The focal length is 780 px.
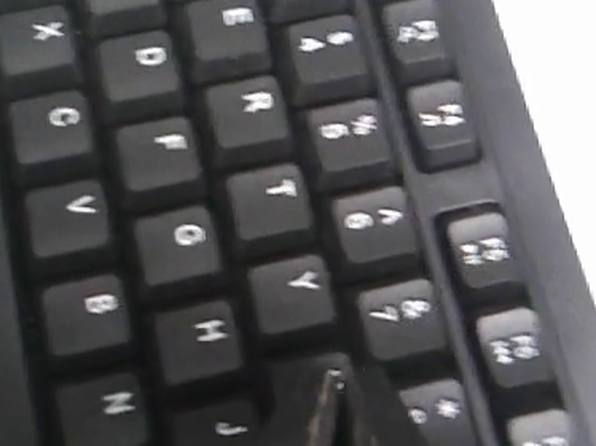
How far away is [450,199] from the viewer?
0.510 ft

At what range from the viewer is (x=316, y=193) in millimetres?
156

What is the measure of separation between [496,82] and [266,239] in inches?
2.28

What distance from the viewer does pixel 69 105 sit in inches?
6.20

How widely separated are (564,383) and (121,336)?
8.3cm

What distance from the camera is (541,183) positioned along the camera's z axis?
15.6 cm

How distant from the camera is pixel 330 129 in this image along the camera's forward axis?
156mm

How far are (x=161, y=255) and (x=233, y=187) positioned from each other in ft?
0.06

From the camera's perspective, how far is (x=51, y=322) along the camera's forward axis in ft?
0.48

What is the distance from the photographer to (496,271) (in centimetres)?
14.8

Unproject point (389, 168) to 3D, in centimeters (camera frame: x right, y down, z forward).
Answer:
(1.8, -1.1, 15.5)

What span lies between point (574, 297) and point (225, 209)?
0.07 m

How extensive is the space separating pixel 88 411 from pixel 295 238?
0.05 m

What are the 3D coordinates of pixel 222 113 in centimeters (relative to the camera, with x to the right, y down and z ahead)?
(-1.5, -2.2, 15.7)

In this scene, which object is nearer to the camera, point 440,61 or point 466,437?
point 466,437

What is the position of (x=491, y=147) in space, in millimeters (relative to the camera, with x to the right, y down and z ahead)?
(39, -15, 158)

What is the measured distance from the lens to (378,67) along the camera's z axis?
0.16 meters

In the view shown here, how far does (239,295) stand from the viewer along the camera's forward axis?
0.15 meters

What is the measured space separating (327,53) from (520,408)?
7.9cm

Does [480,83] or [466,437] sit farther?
[480,83]
